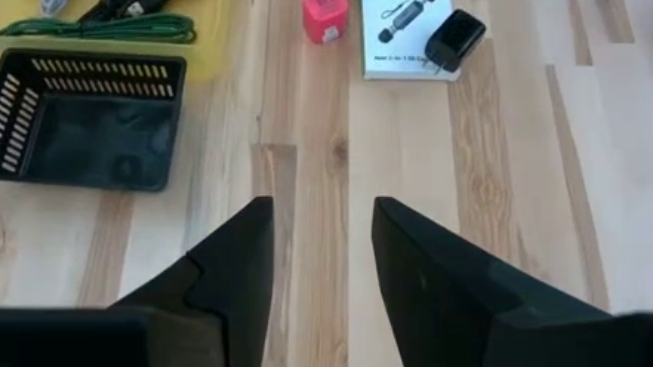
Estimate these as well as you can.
Measure the small black plug-in charger block near 455,37 for me, longest side.
(A) 1.0 inches (B) 1.9 inches
B
Can you tell whether the small black plug-in charger block near 455,37 is broader than 2.7 inches?
(A) Yes (B) No
B
Compute the depth of the small black plug-in charger block near 455,37 in camera coordinates.
(A) 15.5 inches (B) 33.0 inches
A
